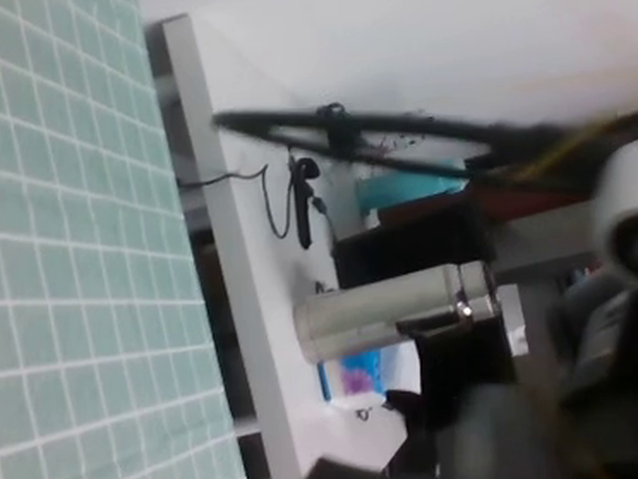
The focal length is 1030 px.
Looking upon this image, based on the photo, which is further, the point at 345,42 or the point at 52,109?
the point at 345,42

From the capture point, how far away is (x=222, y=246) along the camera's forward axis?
1.107 metres

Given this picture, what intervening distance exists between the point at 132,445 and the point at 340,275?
2.930 ft

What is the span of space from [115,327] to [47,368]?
115 millimetres

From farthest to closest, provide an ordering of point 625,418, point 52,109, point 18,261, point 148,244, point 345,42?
point 345,42 > point 148,244 > point 52,109 > point 18,261 > point 625,418

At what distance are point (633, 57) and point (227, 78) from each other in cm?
72.3

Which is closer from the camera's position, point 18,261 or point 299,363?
point 18,261

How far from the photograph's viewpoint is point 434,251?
1584mm

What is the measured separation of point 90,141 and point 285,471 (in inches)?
18.66

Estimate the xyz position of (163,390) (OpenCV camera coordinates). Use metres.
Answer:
(-0.115, 0.112, 0.770)

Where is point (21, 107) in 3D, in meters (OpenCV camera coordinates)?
(-0.193, -0.086, 0.664)

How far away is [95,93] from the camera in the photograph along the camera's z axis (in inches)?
31.19

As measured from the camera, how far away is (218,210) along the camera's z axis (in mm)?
1109

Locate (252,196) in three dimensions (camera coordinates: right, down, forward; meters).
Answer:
(-0.076, -0.050, 1.191)

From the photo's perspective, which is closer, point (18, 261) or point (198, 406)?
point (18, 261)

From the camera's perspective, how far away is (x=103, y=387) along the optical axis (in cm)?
67.4

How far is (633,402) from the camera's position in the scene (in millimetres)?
217

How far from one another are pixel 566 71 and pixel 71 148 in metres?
1.059

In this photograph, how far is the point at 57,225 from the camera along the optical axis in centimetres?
66.9

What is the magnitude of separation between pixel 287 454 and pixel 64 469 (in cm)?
51.4

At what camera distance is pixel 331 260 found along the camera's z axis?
60.46 inches

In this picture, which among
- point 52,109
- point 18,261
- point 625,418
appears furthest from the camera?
point 52,109

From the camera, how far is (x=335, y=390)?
4.184 ft
